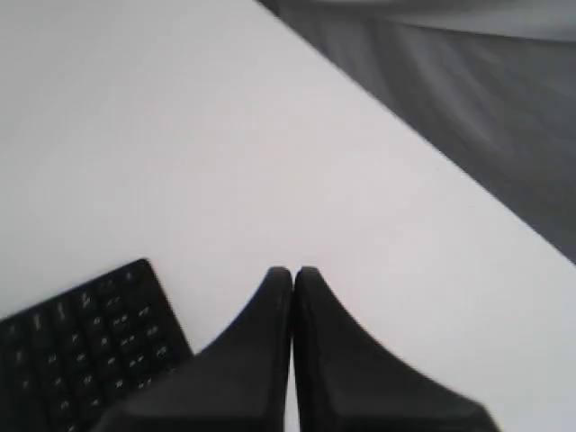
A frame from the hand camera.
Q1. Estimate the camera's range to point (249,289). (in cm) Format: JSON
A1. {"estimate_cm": 40.6}

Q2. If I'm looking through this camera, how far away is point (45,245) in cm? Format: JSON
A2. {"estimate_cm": 42.5}

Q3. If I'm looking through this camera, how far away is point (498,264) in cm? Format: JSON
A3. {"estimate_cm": 43.6}

